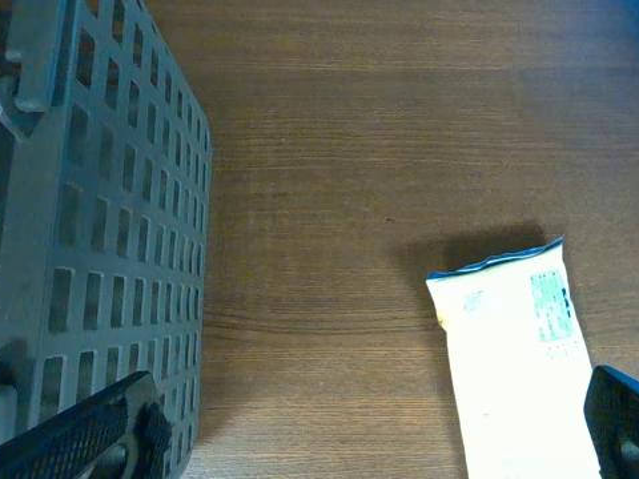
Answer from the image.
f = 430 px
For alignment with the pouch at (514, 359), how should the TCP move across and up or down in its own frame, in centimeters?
Right: 12.0 cm, down: 18.7 cm
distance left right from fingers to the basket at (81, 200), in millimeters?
Left: 136 mm
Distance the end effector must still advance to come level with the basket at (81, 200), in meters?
About 0.115 m
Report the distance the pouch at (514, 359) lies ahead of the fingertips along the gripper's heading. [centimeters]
About 22.2 cm
